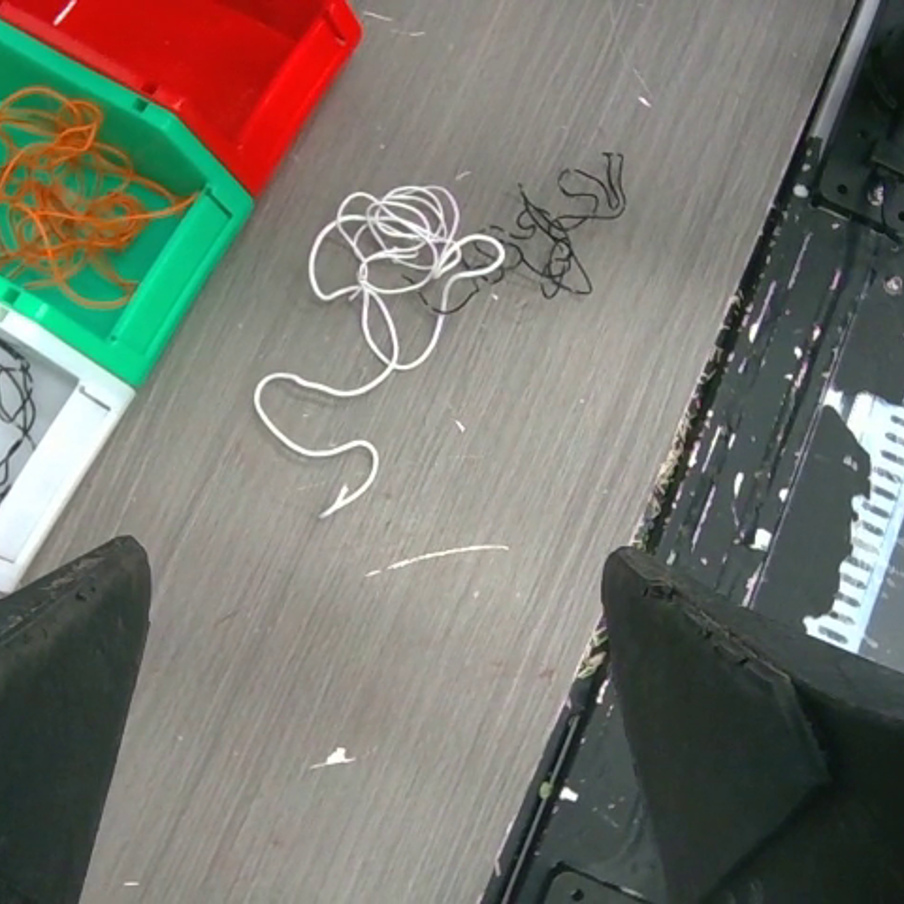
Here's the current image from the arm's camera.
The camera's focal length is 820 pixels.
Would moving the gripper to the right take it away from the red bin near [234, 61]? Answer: yes
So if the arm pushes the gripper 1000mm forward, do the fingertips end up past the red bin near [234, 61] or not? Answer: yes
